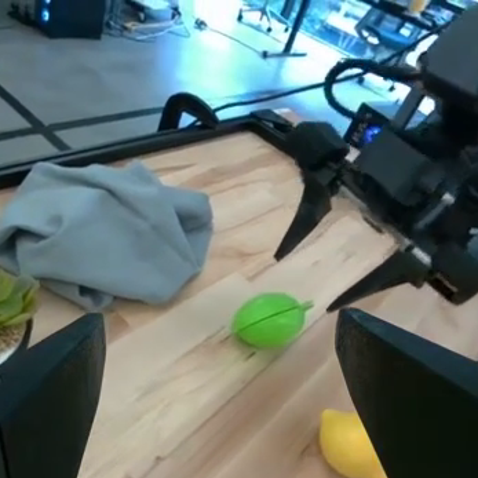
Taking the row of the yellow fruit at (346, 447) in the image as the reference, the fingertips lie above it.
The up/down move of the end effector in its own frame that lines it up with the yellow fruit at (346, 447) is 19 cm down.
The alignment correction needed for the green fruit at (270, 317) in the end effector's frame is 7 cm right and 14 cm down.
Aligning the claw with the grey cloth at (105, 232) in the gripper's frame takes 8 cm left and 6 cm down.
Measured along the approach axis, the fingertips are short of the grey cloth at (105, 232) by 28 cm.
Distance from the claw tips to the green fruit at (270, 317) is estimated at 30 cm.
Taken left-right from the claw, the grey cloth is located 8 cm left.
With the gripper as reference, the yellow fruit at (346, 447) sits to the right.
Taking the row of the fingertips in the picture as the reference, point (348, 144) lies above it.
